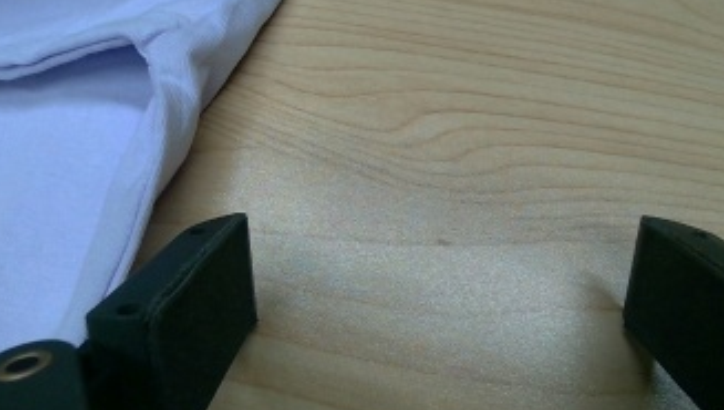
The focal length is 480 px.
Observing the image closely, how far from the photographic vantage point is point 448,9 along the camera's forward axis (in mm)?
147

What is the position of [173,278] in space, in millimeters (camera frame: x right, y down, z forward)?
(-25, 10, 67)

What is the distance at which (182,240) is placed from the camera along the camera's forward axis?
0.08 m

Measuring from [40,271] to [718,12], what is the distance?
0.650 feet

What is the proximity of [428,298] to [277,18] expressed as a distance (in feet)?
0.32

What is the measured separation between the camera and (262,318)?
0.10 meters

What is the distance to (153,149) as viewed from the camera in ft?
0.32

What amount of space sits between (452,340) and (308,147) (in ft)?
0.19

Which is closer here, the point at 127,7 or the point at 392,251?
the point at 392,251

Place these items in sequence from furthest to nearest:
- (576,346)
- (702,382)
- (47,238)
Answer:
(47,238) > (576,346) > (702,382)

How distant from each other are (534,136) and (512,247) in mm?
33

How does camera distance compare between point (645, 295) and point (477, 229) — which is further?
point (477, 229)

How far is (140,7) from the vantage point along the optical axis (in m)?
0.13

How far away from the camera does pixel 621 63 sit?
0.13 m

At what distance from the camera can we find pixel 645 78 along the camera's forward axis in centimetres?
12.9

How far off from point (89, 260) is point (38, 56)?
54 millimetres

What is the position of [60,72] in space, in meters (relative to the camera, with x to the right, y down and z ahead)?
(-0.079, -0.035, 0.132)

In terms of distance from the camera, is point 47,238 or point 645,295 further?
point 47,238

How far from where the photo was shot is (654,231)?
74mm

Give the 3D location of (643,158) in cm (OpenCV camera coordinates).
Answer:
(7.1, -1.2, 11.6)

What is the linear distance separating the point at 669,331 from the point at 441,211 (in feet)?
0.18

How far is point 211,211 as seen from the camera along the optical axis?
117mm

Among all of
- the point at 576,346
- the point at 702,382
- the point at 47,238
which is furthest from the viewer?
the point at 47,238
